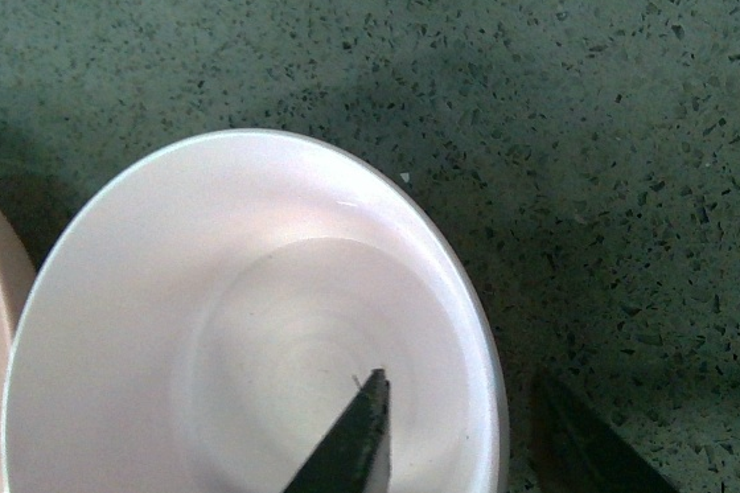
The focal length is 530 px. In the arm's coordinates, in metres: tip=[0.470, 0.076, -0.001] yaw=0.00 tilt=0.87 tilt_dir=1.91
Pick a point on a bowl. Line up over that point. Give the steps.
Bowl: pixel (192, 340)
Spot straight below the gripper: (491, 390)
Gap right in the picture: about -0.086 m
Gap up in the picture: about 0.014 m
Picture right, in the arm's axes = (cos(yaw), sin(yaw)) = (cos(0.00), sin(0.00)) = (1.000, 0.000)
Picture up, in the arm's axes = (-sin(yaw), cos(yaw)) = (0.000, 1.000)
Move = gap right * picture right + gap up * picture up = -0.086 * (1.000, 0.000) + 0.014 * (0.000, 1.000) = (-0.086, 0.014) m
Goal = tip + move = (0.470, 0.076) + (-0.086, 0.014) = (0.384, 0.090) m
Length of the move = sqrt((-0.086)^2 + 0.014^2) = 0.087 m
Lined up before moving (within 0.02 m)? 0.087 >= 0.02, so no
